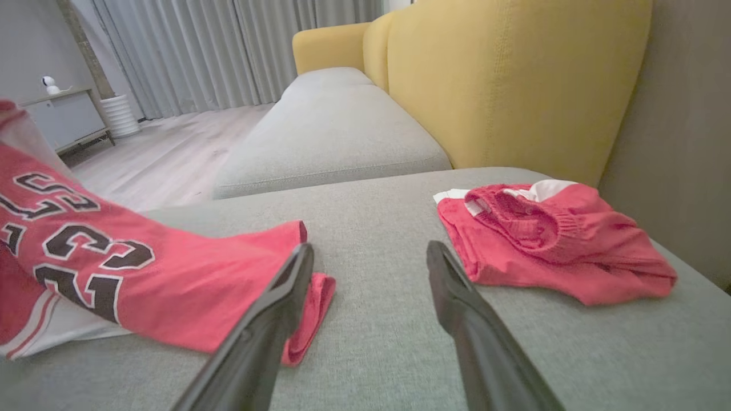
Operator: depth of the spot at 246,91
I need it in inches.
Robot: 133.2 inches
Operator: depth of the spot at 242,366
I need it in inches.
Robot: 2.4 inches
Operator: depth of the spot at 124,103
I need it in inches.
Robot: 104.6 inches
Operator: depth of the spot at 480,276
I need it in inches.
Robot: 9.2 inches
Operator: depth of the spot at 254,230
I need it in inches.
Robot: 13.1 inches
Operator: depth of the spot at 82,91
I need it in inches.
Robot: 85.6 inches
